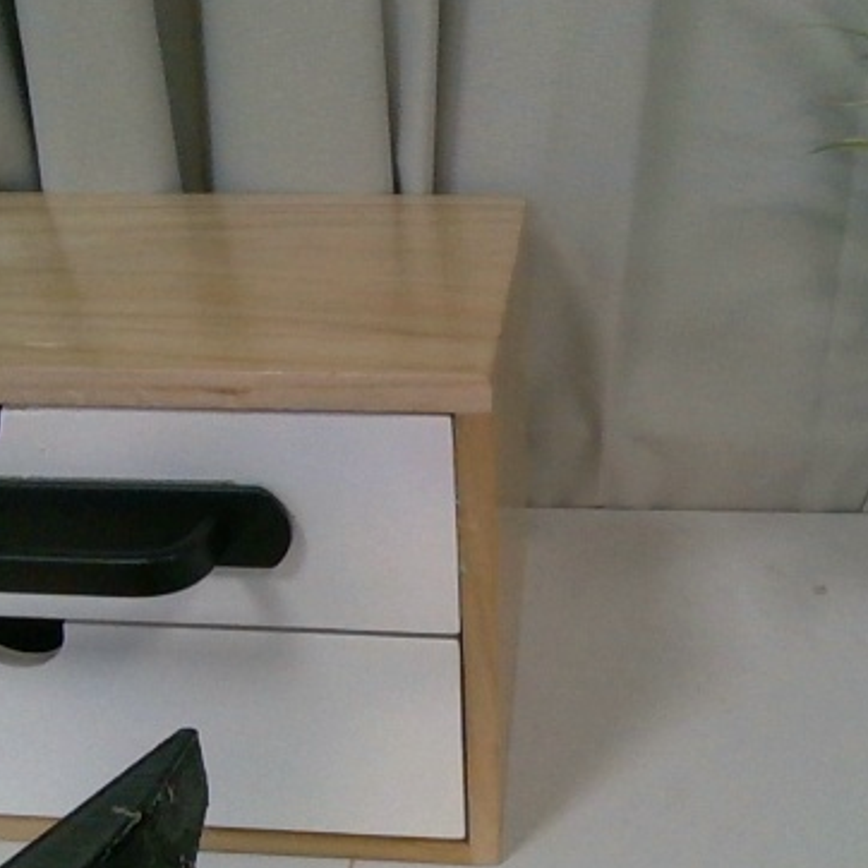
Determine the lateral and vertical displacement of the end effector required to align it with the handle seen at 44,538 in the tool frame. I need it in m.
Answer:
Left by 0.151 meters; down by 0.079 meters.
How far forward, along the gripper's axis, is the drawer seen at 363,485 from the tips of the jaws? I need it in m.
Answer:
0.186 meters.
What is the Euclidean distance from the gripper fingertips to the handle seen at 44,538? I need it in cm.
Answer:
24.9 centimeters.
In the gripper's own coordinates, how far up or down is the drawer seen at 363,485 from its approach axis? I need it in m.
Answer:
Down by 0.063 meters.
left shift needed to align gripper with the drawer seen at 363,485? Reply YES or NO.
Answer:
YES.
